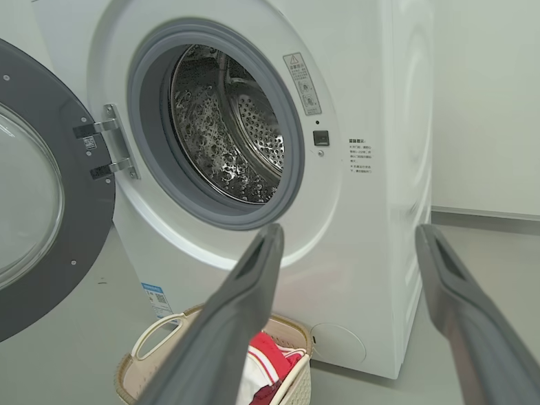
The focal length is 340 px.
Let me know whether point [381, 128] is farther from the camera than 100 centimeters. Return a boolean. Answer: false
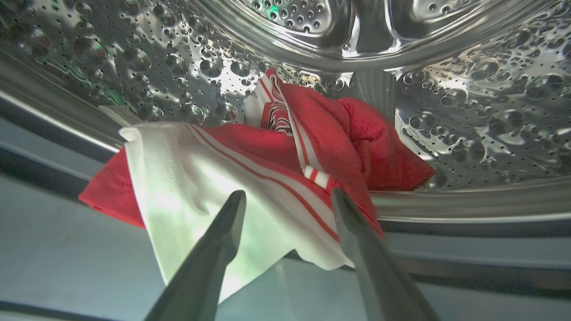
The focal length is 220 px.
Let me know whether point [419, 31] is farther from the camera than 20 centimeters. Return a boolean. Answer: true
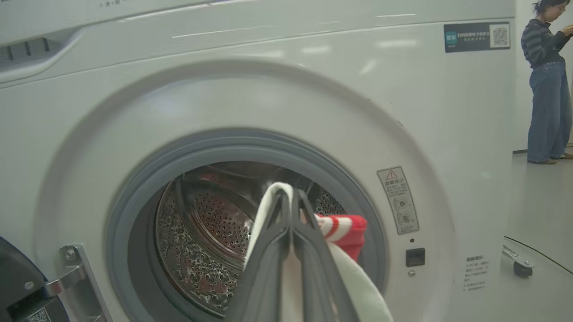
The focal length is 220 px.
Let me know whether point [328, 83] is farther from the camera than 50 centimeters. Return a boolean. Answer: false
